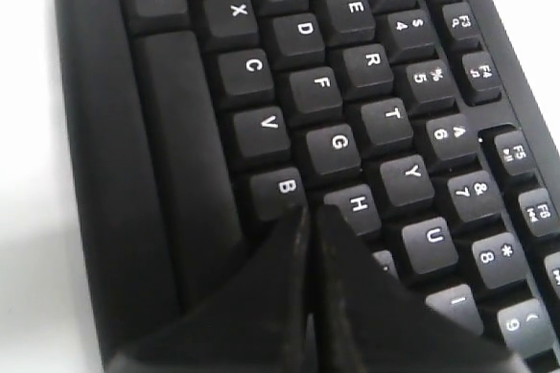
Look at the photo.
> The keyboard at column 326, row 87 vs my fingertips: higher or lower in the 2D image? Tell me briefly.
The keyboard at column 326, row 87 is higher in the 2D image.
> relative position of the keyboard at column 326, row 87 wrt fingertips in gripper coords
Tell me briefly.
You'd move 0.5 centimeters right, 3.6 centimeters up and 3.9 centimeters forward.
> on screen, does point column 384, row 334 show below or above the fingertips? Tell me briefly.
In the image, point column 384, row 334 is below the fingertips.
